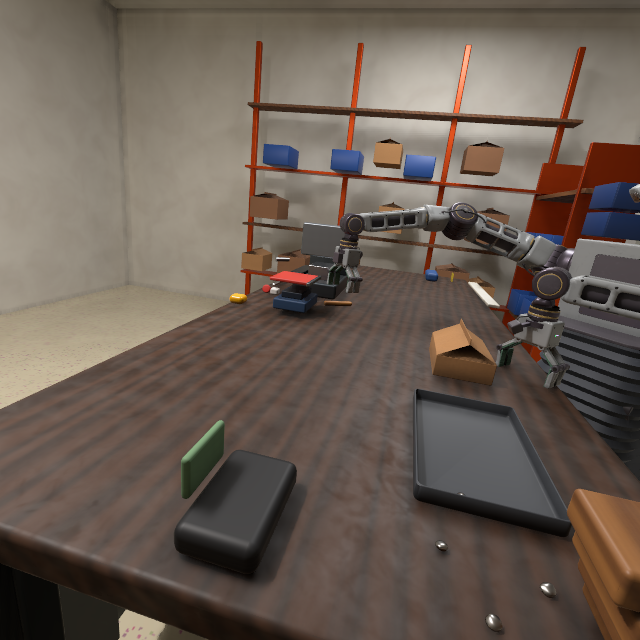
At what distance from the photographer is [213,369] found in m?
0.762

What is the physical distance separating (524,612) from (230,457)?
1.108ft

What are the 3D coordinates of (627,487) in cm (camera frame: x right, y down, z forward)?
(44.5, 24.2, 53.6)

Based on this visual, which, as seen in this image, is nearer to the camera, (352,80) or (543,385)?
(543,385)

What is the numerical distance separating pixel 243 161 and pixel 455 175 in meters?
2.207

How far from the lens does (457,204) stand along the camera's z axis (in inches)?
52.04

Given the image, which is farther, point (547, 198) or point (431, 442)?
point (547, 198)

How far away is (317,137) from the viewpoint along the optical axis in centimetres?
377.8

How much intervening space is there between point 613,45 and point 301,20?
2.712 meters

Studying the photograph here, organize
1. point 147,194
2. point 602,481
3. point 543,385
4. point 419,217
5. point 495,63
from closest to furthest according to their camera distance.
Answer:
point 602,481
point 543,385
point 419,217
point 495,63
point 147,194

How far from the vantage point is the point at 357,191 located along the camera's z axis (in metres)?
3.822

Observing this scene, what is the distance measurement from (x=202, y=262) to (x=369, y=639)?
4.485m

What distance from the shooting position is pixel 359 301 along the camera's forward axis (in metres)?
1.483

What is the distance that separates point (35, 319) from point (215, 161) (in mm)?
2357

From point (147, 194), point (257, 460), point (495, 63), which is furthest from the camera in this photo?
point (147, 194)

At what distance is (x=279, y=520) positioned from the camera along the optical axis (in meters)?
0.416

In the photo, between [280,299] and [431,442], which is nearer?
[431,442]

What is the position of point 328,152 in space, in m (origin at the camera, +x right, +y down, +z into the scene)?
(0.087, -1.714, 3.790)

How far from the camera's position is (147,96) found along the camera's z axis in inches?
160.60

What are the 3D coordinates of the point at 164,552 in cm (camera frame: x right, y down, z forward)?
(-15.3, 22.9, 36.4)

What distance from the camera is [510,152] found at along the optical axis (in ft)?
11.222

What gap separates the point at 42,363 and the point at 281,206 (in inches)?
88.35

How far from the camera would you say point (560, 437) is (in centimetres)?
64.8
